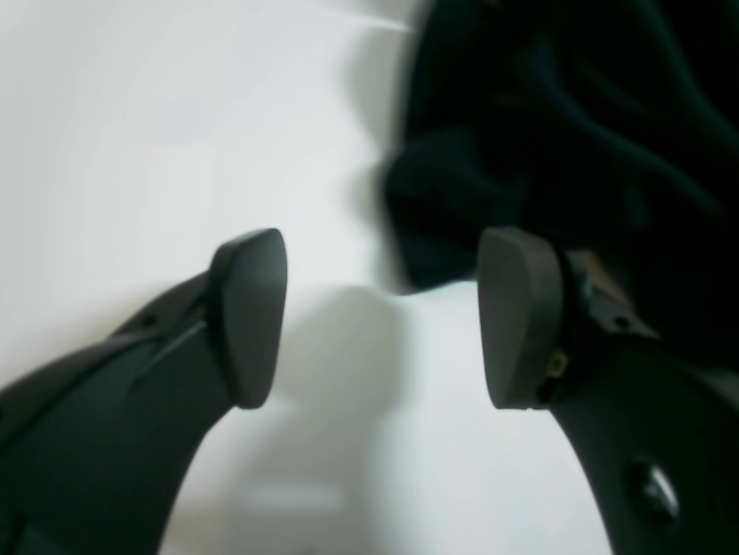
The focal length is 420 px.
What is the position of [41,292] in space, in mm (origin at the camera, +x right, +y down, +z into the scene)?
(-108, 5, 143)

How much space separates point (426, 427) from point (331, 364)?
35mm

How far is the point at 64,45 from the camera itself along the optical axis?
7.28 inches

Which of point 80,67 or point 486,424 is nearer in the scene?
point 486,424

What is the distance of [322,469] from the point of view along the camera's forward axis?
120 mm

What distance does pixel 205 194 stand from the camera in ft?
0.510

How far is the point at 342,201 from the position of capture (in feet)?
0.498

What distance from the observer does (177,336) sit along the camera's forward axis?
76 mm

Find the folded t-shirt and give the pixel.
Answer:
(661,155)

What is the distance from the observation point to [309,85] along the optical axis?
0.172 metres

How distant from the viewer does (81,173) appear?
16.0 cm

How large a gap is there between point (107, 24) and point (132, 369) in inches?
7.48

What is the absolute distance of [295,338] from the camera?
5.30 inches

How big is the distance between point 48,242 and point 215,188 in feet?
0.193

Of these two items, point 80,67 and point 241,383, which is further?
point 80,67

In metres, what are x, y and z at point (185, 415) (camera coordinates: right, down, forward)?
(-0.034, 0.025, 0.079)

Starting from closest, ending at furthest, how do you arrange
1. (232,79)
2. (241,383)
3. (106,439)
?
(106,439) < (241,383) < (232,79)
